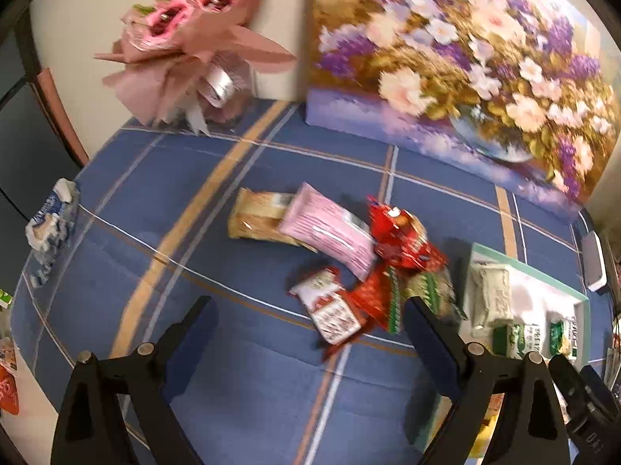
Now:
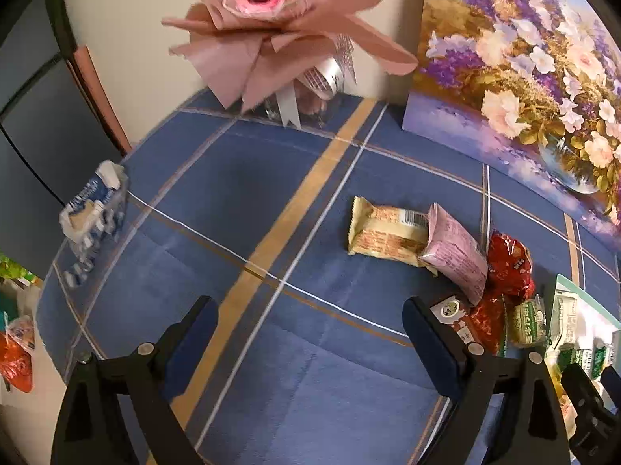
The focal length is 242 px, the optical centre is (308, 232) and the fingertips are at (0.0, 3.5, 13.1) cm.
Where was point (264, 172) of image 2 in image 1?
[177, 177]
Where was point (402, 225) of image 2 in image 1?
[273, 207]
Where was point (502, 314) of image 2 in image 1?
[391, 288]
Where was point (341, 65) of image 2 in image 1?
[233, 74]
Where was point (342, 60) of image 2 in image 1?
[243, 69]
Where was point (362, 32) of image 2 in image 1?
[234, 44]
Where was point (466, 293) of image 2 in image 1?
[349, 267]
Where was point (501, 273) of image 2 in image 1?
[384, 244]
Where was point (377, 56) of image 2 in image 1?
[252, 60]
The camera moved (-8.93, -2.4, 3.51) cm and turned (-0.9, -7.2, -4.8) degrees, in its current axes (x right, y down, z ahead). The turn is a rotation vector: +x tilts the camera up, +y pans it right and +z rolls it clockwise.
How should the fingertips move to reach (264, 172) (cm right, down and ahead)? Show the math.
In image 1: (177, 177)
Lens distortion: too large to triangulate
Depth by eye ≈ 29.8 cm
Right of the camera ≈ -5.6 cm
Down from the camera ≈ -7.7 cm
From the fingertips = (right, down, depth) − fingertips = (-5.6, -7.7, 29.8) − (0.0, 3.5, 13.1) = (-5.6, -11.2, 16.7) cm
Would the fingertips close on that exact spot? no
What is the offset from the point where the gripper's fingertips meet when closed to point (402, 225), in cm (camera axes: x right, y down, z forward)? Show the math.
In image 1: (273, 207)
Lens distortion: small
Without the rotation = (273, 207) rotated by (0.9, 7.2, 4.8) degrees = (306, 202)
Parallax in x = 306 − 402 = -96 px
Pixels from centre = 306 − 308 = -2 px
Depth = (focal length × move right − pixels from centre × move ahead) ÷ parallax = (242 × (-8.93) − (-2) × 3.51) ÷ (-96) = (-2161.06 − (-7.02)) ÷ (-96) = -2154.04 ÷ (-96) = 22.4 cm
Right of the camera ≈ 9.2 cm
Down from the camera ≈ -0.7 cm
From the fingertips = (right, down, depth) − fingertips = (9.2, -0.7, 22.4) − (0.0, 3.5, 13.1) = (9.2, -4.2, 9.3) cm
Would the fingertips close on that exact spot? no
